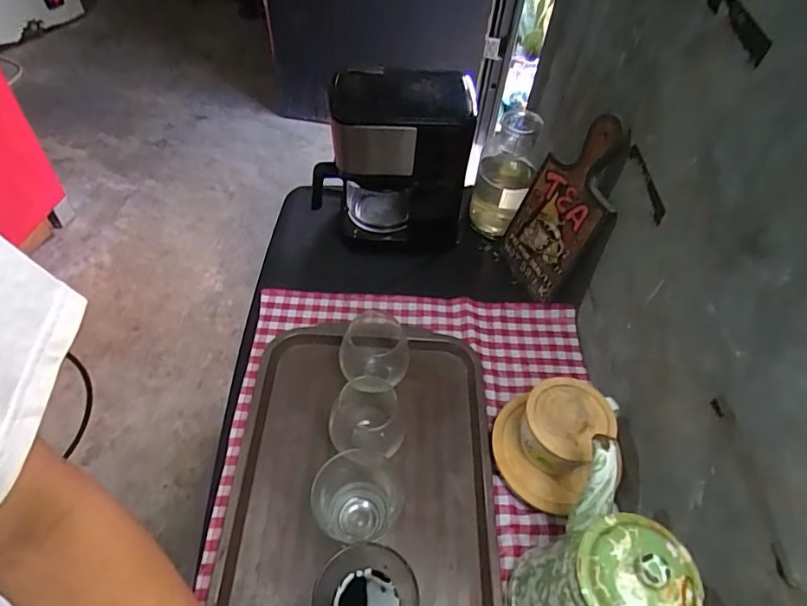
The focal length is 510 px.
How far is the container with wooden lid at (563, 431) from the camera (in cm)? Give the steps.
Endpoints: (558, 376), (558, 474)
Actual size ≈ 11.5 cm
Size in pixels = 474 - 376 = 98 px
Distance = focal length · actual size / size in pixels = 510 · 11.5 / 98 = 59.8 cm
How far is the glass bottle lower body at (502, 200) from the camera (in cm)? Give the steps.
Endpoints: (516, 156), (480, 233)
Actual size ≈ 14.6 cm
Size in pixels = √((516 - 480)² + (233 - 156)²) = 85 px
Distance = focal length · actual size / size in pixels = 510 · 14.6 / 85 = 87.6 cm
